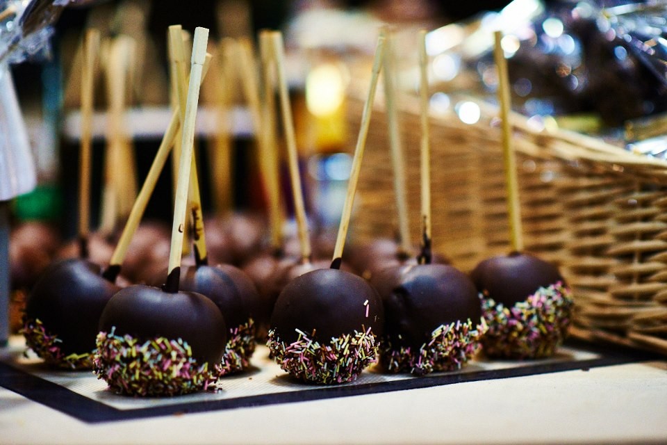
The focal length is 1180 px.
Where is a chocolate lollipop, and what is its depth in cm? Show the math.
Location: (164, 314)
Edge pixels: (150, 395), (203, 28)
Span in pixels = sqrt((203 - 150)^2 + (395 - 28)^2) = 371 px
Physical span ≈ 19.3 cm
Distance = focal length * physical span / span in pixels = 1180 * 19.3 / 371 = 61.4 cm
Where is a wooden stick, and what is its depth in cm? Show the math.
Location: (186, 158)
Edge pixels: (171, 292), (201, 29)
Span in pixels = sqrt((201 - 171)^2 + (292 - 29)^2) = 265 px
Physical span ≈ 14.1 cm
Distance = focal length * physical span / span in pixels = 1180 * 14.1 / 265 = 62.8 cm
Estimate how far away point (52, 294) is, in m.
0.674
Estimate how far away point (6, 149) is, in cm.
73.4
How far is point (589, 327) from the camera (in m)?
0.782
